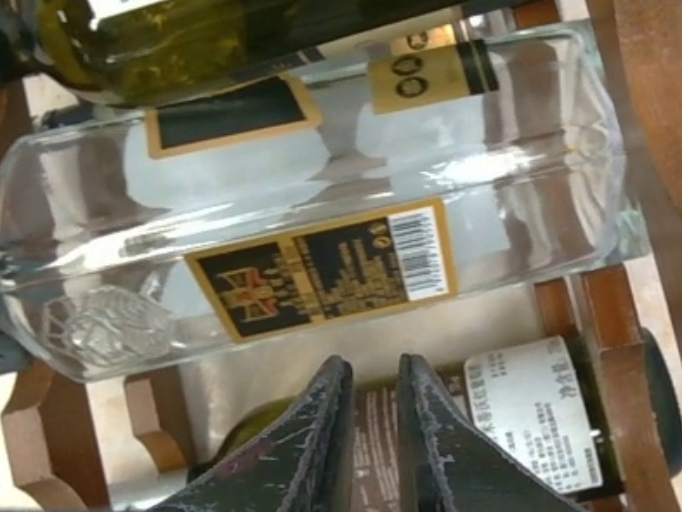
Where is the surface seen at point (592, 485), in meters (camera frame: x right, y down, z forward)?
(0.097, 0.089, 0.282)

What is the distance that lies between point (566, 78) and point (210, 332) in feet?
0.40

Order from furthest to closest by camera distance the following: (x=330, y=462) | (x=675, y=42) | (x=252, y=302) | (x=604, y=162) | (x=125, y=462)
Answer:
(x=125, y=462)
(x=252, y=302)
(x=604, y=162)
(x=675, y=42)
(x=330, y=462)

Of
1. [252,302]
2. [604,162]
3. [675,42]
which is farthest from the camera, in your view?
[252,302]

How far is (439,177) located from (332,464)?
0.10 m

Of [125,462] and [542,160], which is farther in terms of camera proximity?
[125,462]

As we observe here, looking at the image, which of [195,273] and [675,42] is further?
[195,273]

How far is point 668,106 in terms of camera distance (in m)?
0.15

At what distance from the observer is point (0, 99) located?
0.925ft

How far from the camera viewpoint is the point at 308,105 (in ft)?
0.67

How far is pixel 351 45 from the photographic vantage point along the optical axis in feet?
0.77

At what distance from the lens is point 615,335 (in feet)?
0.75

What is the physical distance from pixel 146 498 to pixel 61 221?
0.19 meters

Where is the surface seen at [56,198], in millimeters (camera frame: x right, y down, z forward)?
(-77, -16, 211)

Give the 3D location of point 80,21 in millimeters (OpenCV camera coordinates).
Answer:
(-77, -70, 231)

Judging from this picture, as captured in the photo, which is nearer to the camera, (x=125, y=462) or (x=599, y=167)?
(x=599, y=167)

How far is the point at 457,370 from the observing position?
0.31 meters

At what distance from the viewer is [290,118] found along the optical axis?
20.2 cm

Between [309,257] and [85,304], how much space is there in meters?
0.06

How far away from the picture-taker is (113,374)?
0.755ft

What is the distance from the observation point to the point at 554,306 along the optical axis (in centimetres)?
33.1

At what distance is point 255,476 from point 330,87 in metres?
0.14

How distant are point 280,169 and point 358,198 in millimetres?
22
